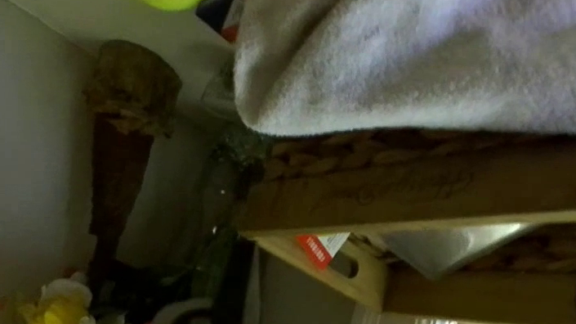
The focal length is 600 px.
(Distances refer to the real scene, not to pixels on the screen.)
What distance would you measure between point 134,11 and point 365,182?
0.410 m

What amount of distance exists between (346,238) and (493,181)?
25.4 cm

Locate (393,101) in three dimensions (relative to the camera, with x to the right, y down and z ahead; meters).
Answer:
(0.060, -0.034, 0.338)

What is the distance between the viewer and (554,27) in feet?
1.003

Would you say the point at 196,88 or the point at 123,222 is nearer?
the point at 123,222

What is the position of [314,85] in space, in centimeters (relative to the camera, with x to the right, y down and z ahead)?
(1.6, -4.4, 34.5)

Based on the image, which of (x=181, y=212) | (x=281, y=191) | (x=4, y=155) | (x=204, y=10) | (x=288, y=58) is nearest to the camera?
(x=288, y=58)

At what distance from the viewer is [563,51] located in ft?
0.990

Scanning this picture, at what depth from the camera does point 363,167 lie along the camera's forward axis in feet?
1.384

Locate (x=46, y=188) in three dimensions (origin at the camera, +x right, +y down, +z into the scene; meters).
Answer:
(-0.282, 0.031, 0.709)

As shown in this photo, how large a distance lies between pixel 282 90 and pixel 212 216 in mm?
427

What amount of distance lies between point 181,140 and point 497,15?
0.564 m

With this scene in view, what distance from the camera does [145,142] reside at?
73.4 cm

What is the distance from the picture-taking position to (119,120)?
71.2 cm

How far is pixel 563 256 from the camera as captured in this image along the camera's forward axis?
474 mm

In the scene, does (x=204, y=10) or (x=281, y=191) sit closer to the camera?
(x=281, y=191)

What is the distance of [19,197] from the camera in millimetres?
688

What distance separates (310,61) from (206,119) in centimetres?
51.7

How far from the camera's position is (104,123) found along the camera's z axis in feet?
2.355

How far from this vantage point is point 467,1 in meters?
0.315

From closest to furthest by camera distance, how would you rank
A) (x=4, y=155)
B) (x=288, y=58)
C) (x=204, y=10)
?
(x=288, y=58) < (x=204, y=10) < (x=4, y=155)

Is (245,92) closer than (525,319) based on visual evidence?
Yes

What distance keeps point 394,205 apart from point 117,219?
0.421 m
